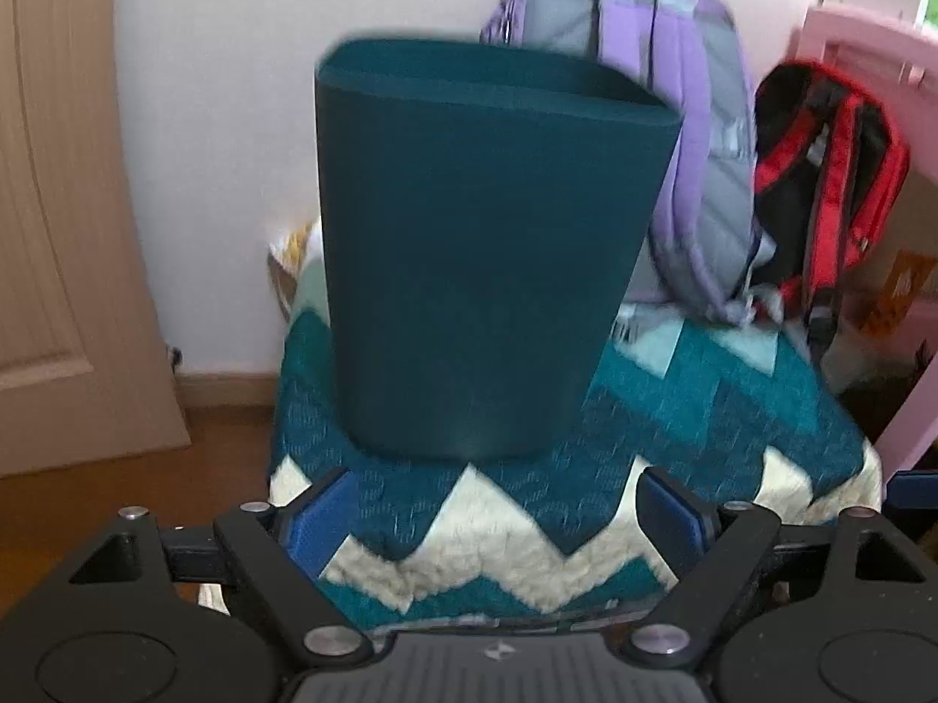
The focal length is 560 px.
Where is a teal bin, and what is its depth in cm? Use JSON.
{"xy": [493, 181], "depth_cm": 27.1}
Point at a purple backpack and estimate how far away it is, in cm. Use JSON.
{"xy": [658, 30], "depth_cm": 53.3}
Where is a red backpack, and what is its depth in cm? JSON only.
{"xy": [832, 167], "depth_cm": 56.3}
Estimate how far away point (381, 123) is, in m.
0.246
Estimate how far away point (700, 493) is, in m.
0.433
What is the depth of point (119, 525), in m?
0.081
